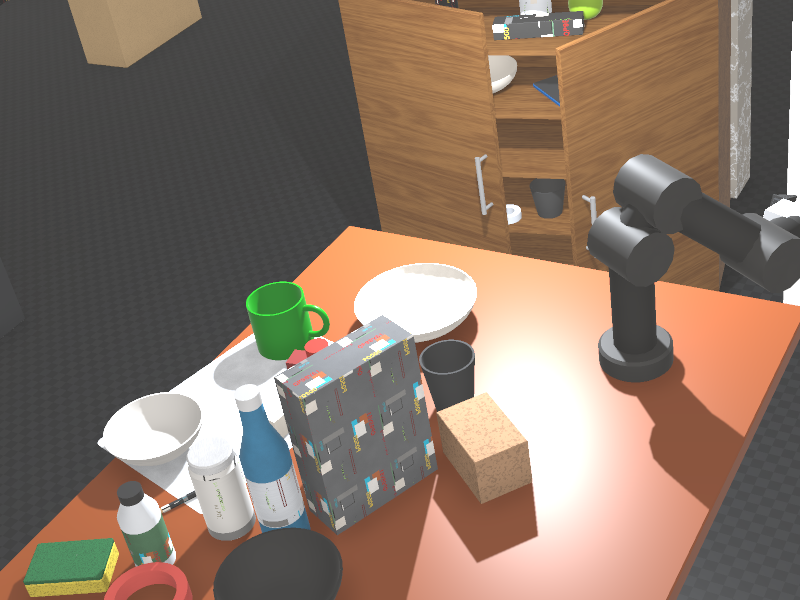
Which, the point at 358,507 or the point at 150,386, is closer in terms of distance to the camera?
the point at 358,507

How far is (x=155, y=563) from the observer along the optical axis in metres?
1.490

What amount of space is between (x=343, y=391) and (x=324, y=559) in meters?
0.206

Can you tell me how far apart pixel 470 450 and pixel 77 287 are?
2.167 metres

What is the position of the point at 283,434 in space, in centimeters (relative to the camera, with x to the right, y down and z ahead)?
(-16.2, 18.7, 168.5)

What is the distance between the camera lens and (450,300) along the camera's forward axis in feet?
6.163

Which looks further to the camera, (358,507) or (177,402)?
(177,402)

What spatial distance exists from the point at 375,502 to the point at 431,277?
0.480 m

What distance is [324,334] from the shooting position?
1.832 meters

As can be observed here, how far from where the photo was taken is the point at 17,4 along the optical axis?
5509 mm

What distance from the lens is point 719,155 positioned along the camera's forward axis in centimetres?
274.9

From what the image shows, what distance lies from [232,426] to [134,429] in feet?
0.462

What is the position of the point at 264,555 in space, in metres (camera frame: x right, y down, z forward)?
(-0.164, 0.309, 1.470)

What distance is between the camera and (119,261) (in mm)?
3496

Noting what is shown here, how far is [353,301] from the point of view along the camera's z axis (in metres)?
1.933

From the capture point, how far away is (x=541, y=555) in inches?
56.61

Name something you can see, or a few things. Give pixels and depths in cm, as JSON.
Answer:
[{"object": "bottle", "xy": [268, 466], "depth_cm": 143.1}, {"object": "bowl", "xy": [154, 428], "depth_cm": 173.7}]

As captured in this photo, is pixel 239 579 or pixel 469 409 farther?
pixel 469 409
